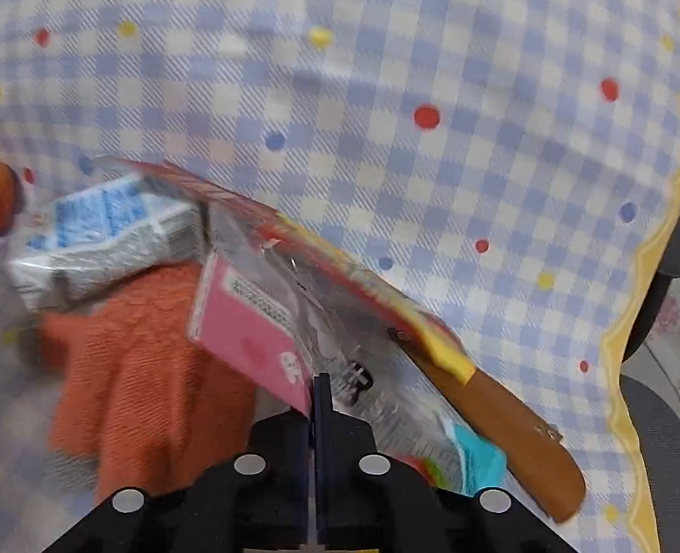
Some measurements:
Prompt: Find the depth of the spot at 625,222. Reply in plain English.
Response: From the look of it, the spot at 625,222 is 21.9 cm from the camera.

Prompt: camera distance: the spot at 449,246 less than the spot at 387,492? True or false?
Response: false

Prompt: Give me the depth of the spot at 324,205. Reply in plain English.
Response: The photo places the spot at 324,205 at a depth of 24.2 cm.

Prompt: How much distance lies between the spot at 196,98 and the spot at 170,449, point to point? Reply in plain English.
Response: The segment joining the spot at 196,98 and the spot at 170,449 has a length of 18.5 cm.

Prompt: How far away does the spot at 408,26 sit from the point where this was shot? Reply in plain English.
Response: Relative to the camera, the spot at 408,26 sits at a depth of 17.9 cm.

